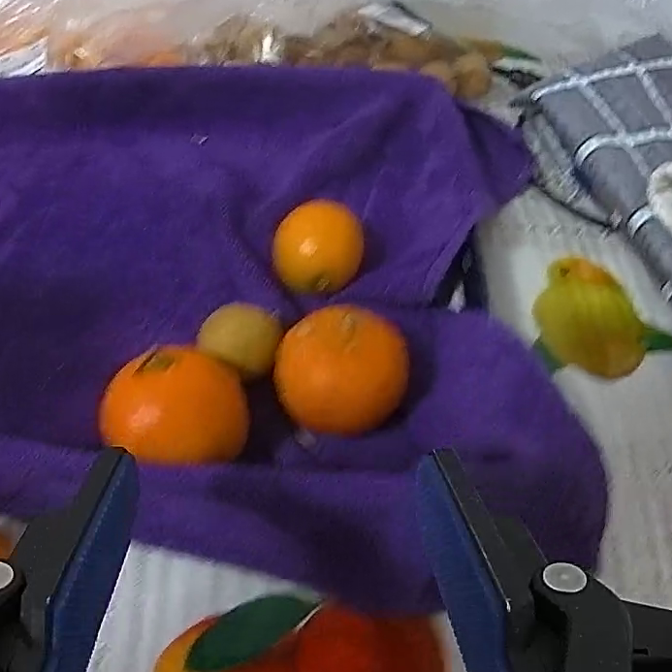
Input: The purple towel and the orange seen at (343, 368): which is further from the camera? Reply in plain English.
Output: The purple towel, it's more distant.
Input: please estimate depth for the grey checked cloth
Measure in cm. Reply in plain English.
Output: About 24.1 cm.
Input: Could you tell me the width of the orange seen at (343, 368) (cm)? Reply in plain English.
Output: Something like 4.0 cm.
